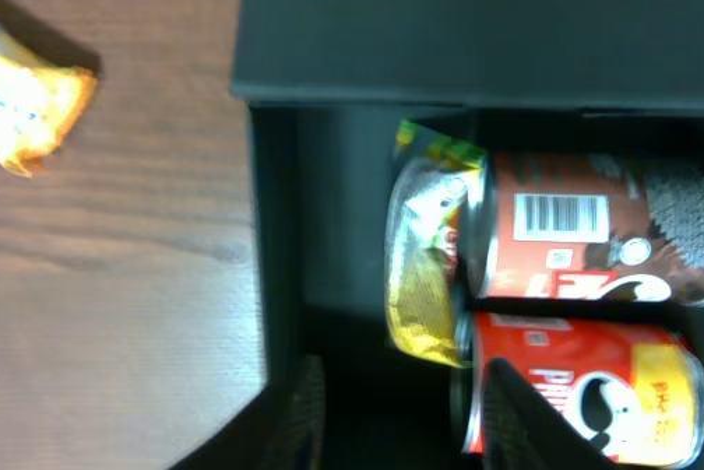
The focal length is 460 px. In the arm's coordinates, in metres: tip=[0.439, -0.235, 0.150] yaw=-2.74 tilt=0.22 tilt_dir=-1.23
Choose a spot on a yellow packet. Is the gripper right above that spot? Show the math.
Yellow packet: pixel (18, 98)
Going straight down, the gripper lands at: (393, 231)
Error right in the image ≈ -0.176 m
Error up in the image ≈ 0.059 m
Image right, in the arm's axes = (cos(yaw), sin(yaw)) = (cos(-2.74), sin(-2.74)) = (-0.920, -0.391)
Image up, in the arm's axes = (-sin(yaw), cos(yaw)) = (0.391, -0.920)
Move = error right × image right + error up × image up = -0.176 × (-0.920, -0.391) + 0.059 × (0.391, -0.920) = (0.185, 0.015) m
New position = tip + move = (0.439, -0.235) + (0.185, 0.015) = (0.624, -0.220) m
Length of the move = √(0.185² + 0.015²) = 0.186 m
Lined up (within 0.02 m)? 0.186 ≥ 0.02, so no
